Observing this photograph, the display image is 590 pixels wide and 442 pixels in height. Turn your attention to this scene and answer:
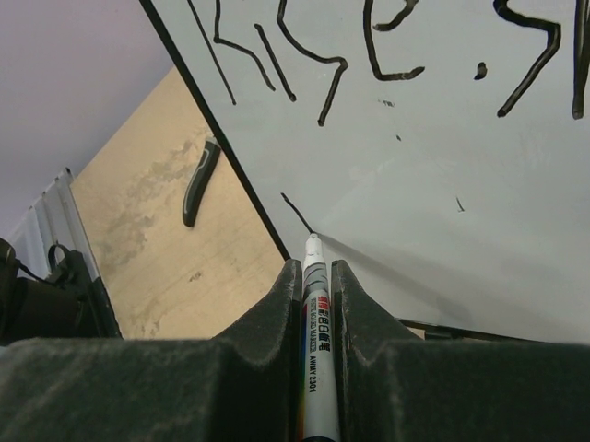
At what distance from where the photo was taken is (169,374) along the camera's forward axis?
37 mm

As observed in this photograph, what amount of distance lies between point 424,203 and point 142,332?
11.92 inches

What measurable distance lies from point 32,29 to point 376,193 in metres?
0.553

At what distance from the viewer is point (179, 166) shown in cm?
45.6

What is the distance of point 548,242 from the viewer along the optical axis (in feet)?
0.452

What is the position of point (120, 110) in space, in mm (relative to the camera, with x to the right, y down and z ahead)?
(-260, -164, 616)

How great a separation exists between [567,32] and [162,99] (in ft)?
1.753

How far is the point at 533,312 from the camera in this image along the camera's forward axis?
16.3 cm

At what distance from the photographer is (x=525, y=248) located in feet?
0.474

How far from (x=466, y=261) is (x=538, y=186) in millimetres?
47

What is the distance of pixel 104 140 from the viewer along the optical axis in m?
0.626

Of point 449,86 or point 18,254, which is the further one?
point 18,254

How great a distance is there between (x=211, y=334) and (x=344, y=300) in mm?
232

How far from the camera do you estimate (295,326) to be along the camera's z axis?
0.358 feet

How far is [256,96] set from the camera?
6.43 inches

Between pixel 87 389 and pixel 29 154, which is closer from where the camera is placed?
pixel 87 389

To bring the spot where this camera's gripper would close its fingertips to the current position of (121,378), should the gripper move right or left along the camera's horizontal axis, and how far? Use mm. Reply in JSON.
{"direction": "left", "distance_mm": 23}

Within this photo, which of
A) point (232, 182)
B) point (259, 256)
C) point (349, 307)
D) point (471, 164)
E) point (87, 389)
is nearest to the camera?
point (87, 389)

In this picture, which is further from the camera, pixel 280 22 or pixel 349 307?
pixel 280 22

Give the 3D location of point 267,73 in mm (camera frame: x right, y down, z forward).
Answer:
(-10, -56, 154)

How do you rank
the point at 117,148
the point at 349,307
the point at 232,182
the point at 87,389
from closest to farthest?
1. the point at 87,389
2. the point at 349,307
3. the point at 232,182
4. the point at 117,148

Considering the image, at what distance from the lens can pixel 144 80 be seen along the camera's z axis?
61.0 cm

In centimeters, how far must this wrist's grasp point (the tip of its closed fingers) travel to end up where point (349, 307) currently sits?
4.3

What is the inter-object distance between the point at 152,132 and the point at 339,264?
1.489 feet

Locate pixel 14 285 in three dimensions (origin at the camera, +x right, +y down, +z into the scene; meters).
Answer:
(-0.246, 0.057, 0.366)

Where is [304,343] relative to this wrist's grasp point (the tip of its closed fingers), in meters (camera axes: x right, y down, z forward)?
(-0.006, 0.004, -0.045)

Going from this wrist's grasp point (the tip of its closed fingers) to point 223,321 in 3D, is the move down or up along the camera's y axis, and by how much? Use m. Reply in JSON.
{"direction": "down", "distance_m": 0.052}
